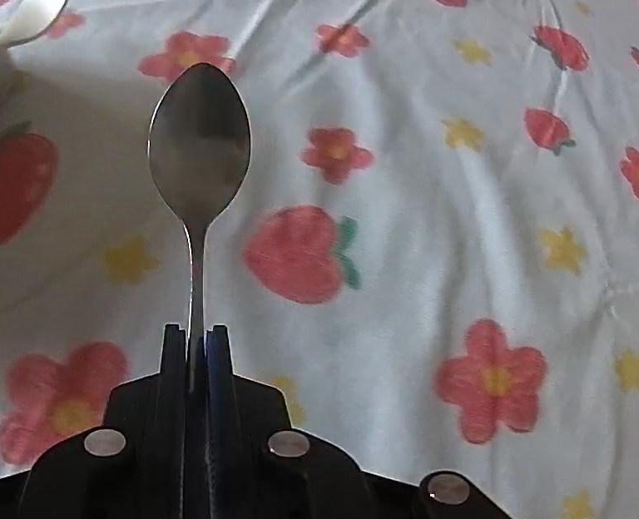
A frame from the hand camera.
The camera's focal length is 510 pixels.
Question: Could you work out the distance between the point at (542, 303) and the point at (616, 157)?
(A) 13.0 centimeters (B) 32.9 centimeters (C) 8.2 centimeters (D) 20.7 centimeters
Answer: (A) 13.0 centimeters

Question: I need the actual distance from the point at (147, 37) to the point at (230, 273), not the on-screen one.
(A) 17.6 centimeters (B) 46.0 centimeters (C) 74.4 centimeters (D) 28.5 centimeters
Answer: (A) 17.6 centimeters

Question: Depth to the point at (616, 157), please.
(A) 29.1 centimeters (B) 55.2 centimeters (C) 104.7 centimeters (D) 198.5 centimeters
Answer: (A) 29.1 centimeters

Question: Who's farther from the camera here, the point at (195, 115) or the point at (230, 273)?
(A) the point at (195, 115) (B) the point at (230, 273)
Answer: (B) the point at (230, 273)

Question: Guess how far the point at (147, 37) is from the lens.
(A) 136.1 centimeters (B) 29.3 centimeters (C) 13.6 centimeters (D) 63.2 centimeters
Answer: (B) 29.3 centimeters

Question: Is the distance from the camera to the point at (542, 303) smaller than the distance from the camera to the point at (80, 452)?
(A) Yes (B) No
Answer: (B) No

Question: how far away is the point at (623, 263) from the camera in this shot
(A) 25.5 centimeters (B) 55.7 centimeters
Answer: (A) 25.5 centimeters

